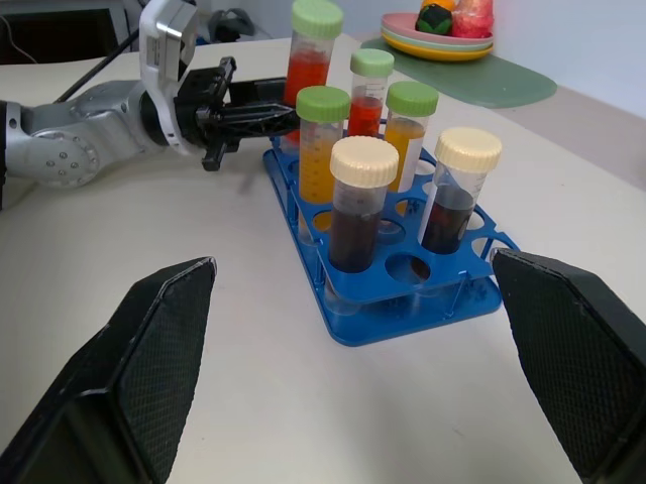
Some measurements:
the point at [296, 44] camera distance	275 mm
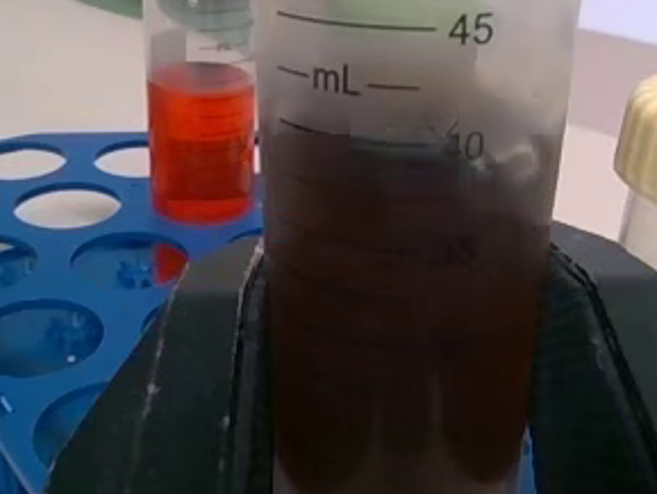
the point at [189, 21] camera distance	208 mm
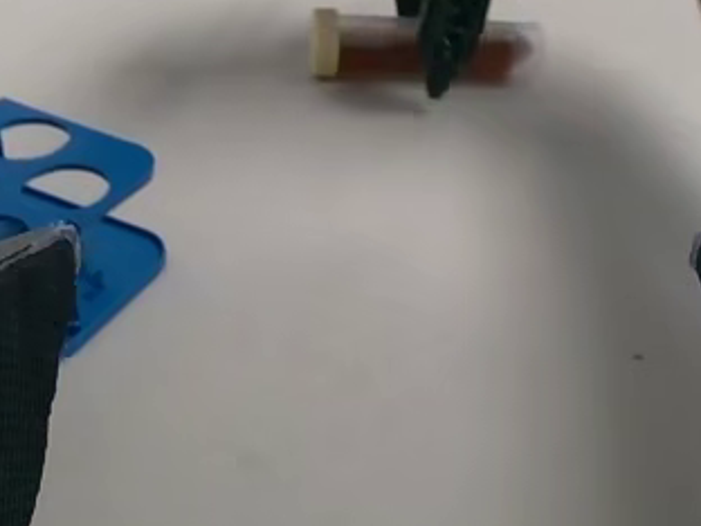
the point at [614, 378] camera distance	282 mm
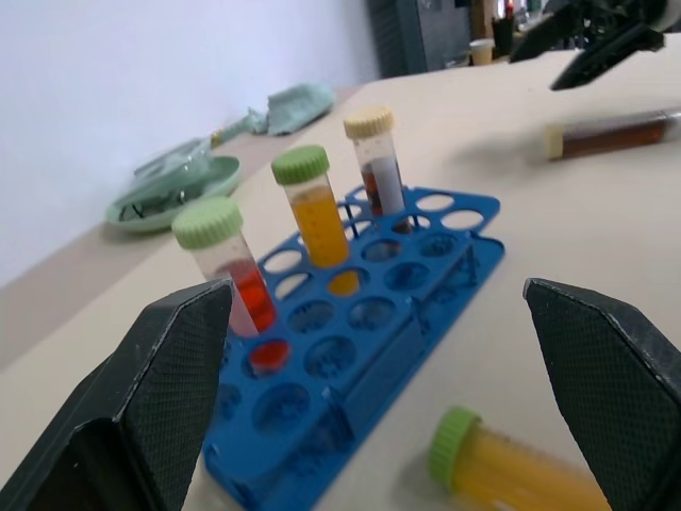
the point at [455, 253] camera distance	254 mm
